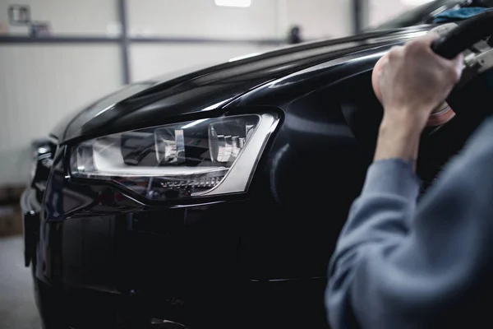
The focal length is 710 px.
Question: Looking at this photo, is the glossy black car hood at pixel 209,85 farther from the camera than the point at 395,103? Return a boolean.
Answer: true

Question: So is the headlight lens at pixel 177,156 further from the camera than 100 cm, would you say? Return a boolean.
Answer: true

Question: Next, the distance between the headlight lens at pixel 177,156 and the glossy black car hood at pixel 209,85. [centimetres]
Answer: Roughly 22.6 cm in a straight line.

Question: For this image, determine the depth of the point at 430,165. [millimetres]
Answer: It's roughly 1754 mm from the lens.

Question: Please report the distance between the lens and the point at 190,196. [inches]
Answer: The camera is 70.3 in from the point at 190,196.

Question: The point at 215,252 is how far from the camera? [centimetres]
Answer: The point at 215,252 sits about 172.8 cm away.

